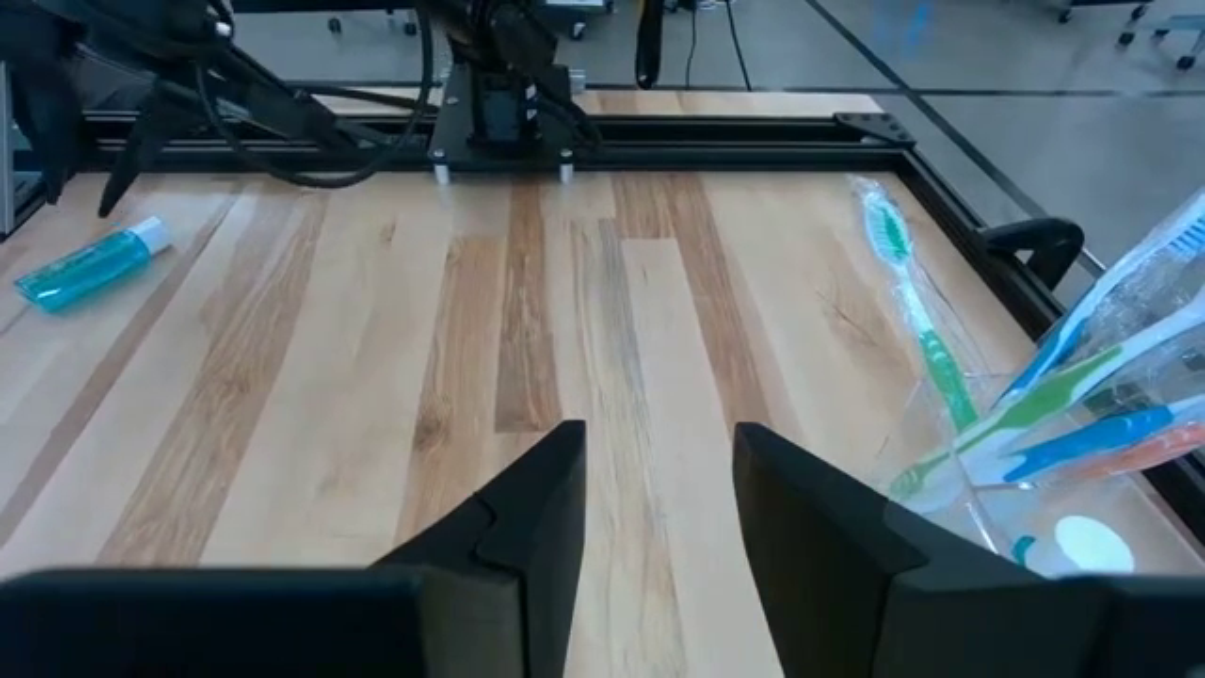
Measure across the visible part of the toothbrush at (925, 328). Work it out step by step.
True size ~ 11.3 cm
Opposite edges: (870, 189), (965, 427)
Size in the image = sqrt((965 - 870)**2 + (427 - 189)**2) = 256 px
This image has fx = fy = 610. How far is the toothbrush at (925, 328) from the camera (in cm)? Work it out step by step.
Distance from the camera = focal length * true size / size in the image = 610 * 11.3 / 256 = 26.9 cm
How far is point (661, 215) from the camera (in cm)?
50.4
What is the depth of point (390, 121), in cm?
55.8
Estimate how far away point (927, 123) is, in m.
2.654
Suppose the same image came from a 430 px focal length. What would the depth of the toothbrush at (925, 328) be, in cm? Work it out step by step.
Distance from the camera = focal length * true size / size in the image = 430 * 11.3 / 256 = 19.0 cm
